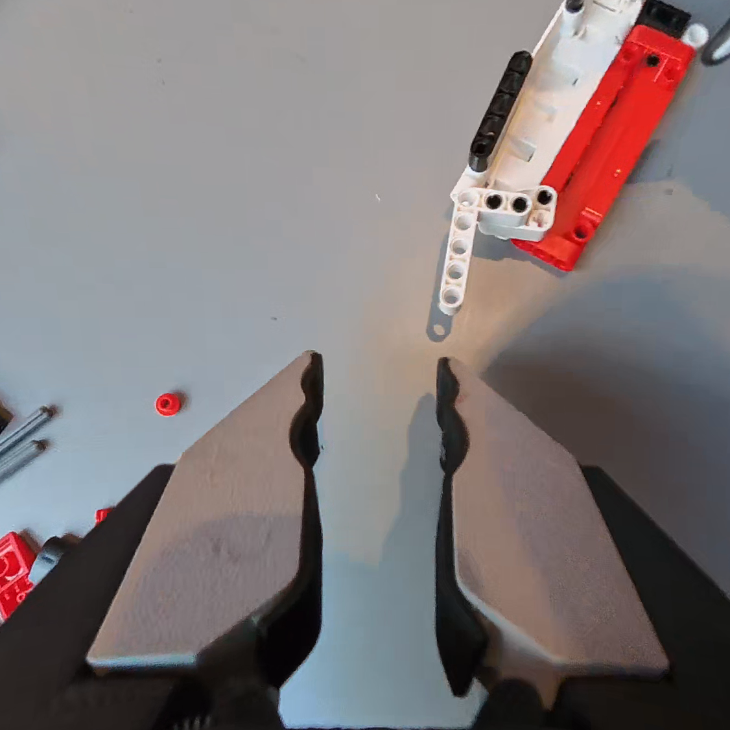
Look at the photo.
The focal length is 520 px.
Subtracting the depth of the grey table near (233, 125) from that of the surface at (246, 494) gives -4.5 in.
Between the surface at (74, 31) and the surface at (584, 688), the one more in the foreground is the surface at (584, 688).
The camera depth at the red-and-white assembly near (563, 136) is 7.3 in.
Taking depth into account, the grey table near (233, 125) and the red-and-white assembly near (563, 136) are 4.6 in apart.
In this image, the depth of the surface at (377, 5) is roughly 8.2 in.
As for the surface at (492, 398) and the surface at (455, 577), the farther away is the surface at (492, 398).
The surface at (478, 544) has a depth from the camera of 3.0 in.
